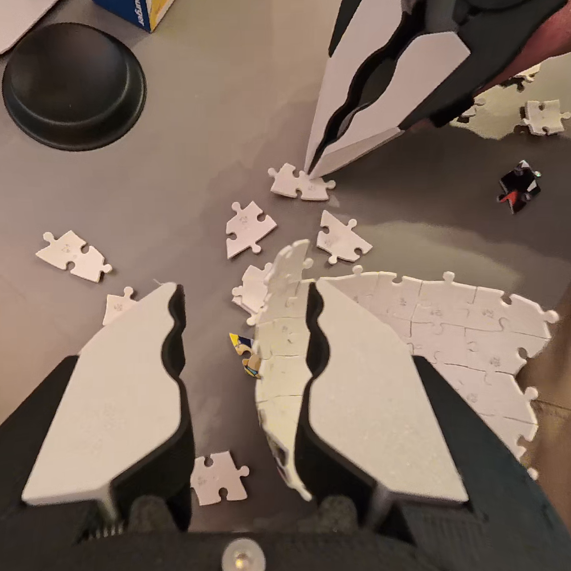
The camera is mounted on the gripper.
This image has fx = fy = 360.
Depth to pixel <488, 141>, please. 11.6 inches.
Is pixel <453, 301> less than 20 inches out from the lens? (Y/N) Y.
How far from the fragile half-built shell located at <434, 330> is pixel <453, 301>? 0.7 inches.
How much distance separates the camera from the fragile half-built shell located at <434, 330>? 8.2 inches.
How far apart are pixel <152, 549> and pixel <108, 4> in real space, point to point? 12.7 inches.
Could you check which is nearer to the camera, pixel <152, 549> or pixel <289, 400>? Pixel <152, 549>.
